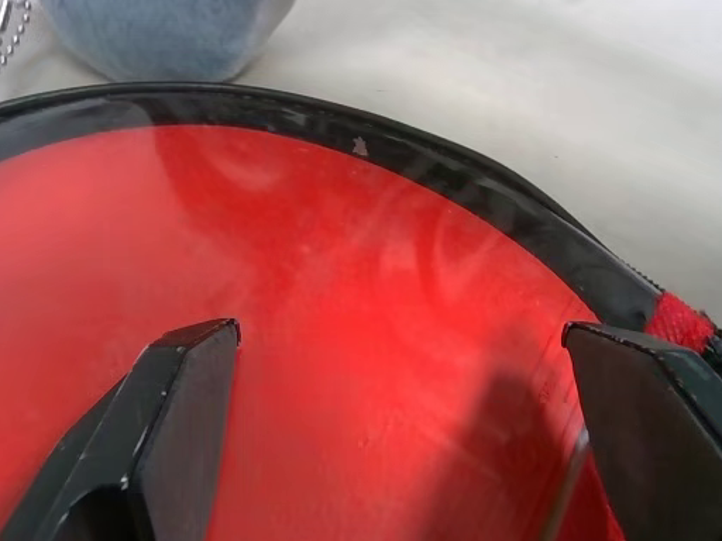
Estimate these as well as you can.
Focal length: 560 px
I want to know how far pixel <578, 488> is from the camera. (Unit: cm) 9.6 centimetres
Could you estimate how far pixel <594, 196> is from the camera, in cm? 17.0 centimetres
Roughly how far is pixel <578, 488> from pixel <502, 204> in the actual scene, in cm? 6.9 centimetres
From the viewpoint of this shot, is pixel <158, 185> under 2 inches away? no
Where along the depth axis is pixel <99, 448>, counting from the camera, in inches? 2.4 inches
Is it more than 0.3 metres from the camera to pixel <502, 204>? no
